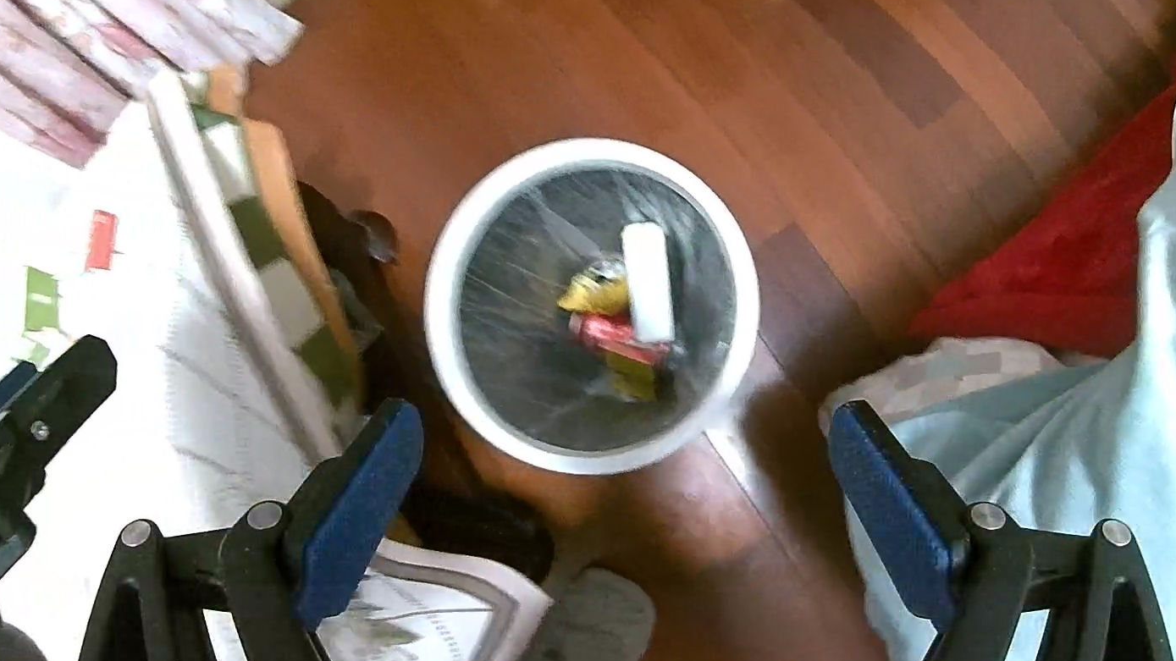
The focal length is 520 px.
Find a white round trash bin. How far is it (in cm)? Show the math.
Location: (460, 362)
Endpoints: (445, 395), (734, 218)
Size in pixels = sqrt((734 - 445)^2 + (395 - 218)^2) = 339 px
Physical size ≈ 25.5 cm
Depth = focal length * physical size / size in pixels = 520 * 25.5 / 339 = 39.1 cm
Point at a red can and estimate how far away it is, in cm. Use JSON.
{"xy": [608, 333], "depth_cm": 55.4}
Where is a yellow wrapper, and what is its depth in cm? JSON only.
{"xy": [595, 290], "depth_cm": 55.8}
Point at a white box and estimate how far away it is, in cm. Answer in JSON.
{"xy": [650, 290], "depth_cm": 49.9}
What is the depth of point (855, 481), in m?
0.09
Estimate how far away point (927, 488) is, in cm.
7.1
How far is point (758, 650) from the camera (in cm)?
51.0
